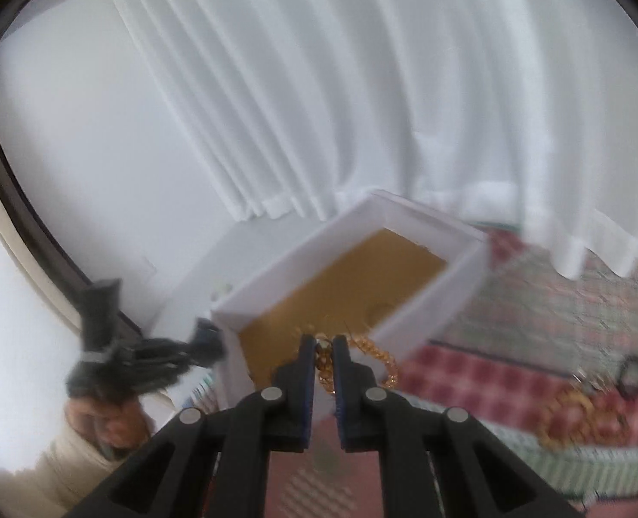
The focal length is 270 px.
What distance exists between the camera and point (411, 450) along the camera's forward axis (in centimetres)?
5.2

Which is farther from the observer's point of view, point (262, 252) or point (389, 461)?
point (262, 252)

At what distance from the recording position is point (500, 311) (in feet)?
1.137

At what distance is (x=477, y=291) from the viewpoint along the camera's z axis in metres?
0.393

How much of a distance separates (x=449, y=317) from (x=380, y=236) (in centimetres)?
28.5

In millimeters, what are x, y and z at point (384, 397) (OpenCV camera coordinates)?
(21, 44, 74)

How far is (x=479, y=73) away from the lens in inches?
12.21

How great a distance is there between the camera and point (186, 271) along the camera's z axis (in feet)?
3.352

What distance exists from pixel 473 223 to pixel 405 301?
24.4 centimetres

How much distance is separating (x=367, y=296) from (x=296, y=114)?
0.485 metres

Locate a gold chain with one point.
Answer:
(378, 355)

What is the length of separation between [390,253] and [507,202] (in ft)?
0.929

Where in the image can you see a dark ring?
[632,372]

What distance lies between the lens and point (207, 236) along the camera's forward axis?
107.3cm

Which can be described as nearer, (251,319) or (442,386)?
(442,386)

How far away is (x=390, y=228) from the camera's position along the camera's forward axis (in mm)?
618

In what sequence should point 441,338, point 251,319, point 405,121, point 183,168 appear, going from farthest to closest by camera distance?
point 183,168, point 251,319, point 405,121, point 441,338

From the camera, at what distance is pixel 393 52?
1.123ft

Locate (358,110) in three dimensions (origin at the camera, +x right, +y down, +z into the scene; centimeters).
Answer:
(8.2, -31.6, 49.5)
